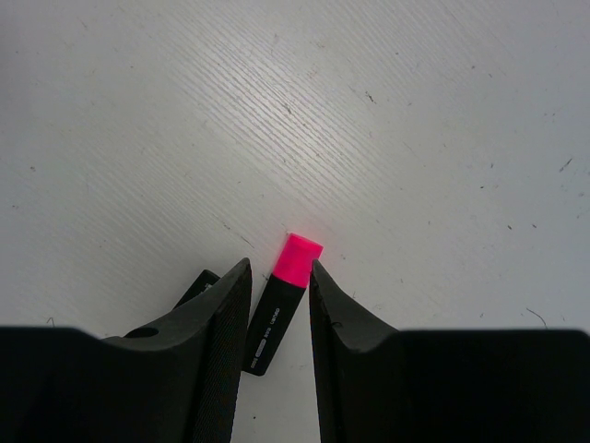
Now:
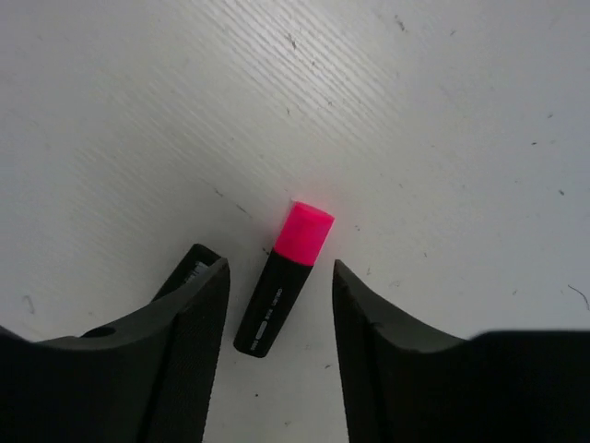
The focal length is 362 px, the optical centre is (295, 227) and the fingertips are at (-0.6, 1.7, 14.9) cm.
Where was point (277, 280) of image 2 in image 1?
[274, 300]
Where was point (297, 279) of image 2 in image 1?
[292, 300]
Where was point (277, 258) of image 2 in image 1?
[274, 282]
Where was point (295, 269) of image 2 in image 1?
[290, 291]
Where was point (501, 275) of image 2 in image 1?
[468, 299]
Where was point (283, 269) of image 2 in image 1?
[280, 290]
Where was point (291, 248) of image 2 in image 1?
[287, 273]
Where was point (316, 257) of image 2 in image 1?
[308, 282]
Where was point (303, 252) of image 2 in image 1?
[297, 275]
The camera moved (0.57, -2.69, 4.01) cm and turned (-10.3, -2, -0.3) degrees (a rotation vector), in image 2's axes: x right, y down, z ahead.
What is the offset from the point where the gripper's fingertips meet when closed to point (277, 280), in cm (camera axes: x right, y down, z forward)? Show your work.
In image 1: (274, 300)
Lens distortion: small
Corrected for the turn = (274, 300) rotated by (10.3, 2, 0.3) degrees = (287, 234)
Disparity in y = 234 - 280 = -46 px
Pixels from centre = 234 - 227 = 7 px
Depth = (focal length * move down - pixels from centre * move ahead) / disparity = (362 * (-2.69) - 7 * 4.01) / (-46) = (-973.78 - 28.07) / (-46) = -1001.85 / (-46) = 21.8 cm
Right of the camera = (x - centre x) * depth / focal length = (277 - 295) * 21.8 / 362 = -1.1 cm
Down from the camera = (y - centre y) * depth / focal length = (280 - 227) * 21.8 / 362 = 3.2 cm
Offset = (right, down, depth) - fingertips = (-1.1, 3.2, 21.8) - (-0.6, 1.7, 14.9) = (-0.5, 1.5, 6.9) cm
Would the fingertips close on that exact spot? no
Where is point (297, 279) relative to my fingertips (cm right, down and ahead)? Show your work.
In image 1: (292, 300)
Lens distortion: small
Corrected for the turn = (292, 300) rotated by (10.3, 2, 0.3) degrees = (304, 234)
Disparity in y = 234 - 279 = -45 px
Pixels from centre = 234 - 227 = 7 px
Depth = (focal length * move down - pixels from centre * move ahead) / disparity = (362 * (-2.69) - 7 * 4.01) / (-45) = (-973.78 - 28.07) / (-45) = -1001.85 / (-45) = 22.3 cm
Right of the camera = (x - centre x) * depth / focal length = (297 - 295) * 22.3 / 362 = 0.1 cm
Down from the camera = (y - centre y) * depth / focal length = (279 - 227) * 22.3 / 362 = 3.2 cm
Offset = (right, down, depth) - fingertips = (0.1, 3.2, 22.3) - (-0.6, 1.7, 14.9) = (0.7, 1.5, 7.4) cm
Would the fingertips close on that exact spot? no
